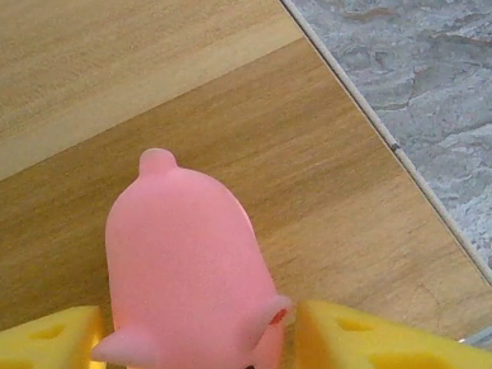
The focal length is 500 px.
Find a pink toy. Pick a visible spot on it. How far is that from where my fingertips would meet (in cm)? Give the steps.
Where the fingertips would meet: pixel (200, 326), depth ≈ 9.3 cm
Pink toy: pixel (197, 303), depth ≈ 7.3 cm
Ahead = object depth - fingertip depth = 7.3 - 9.3 = -2.0 cm
Right of the fingertips ≈ -0.1 cm
Down from the fingertips ≈ -1.1 cm
Straight-line distance = √(ahead² + right² + down²) = √((-2.0)² + (-0.1)² + (-1.1)²) = 2.3 cm
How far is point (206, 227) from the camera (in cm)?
8.1
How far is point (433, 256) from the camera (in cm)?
10.3
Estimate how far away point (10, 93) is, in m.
0.136
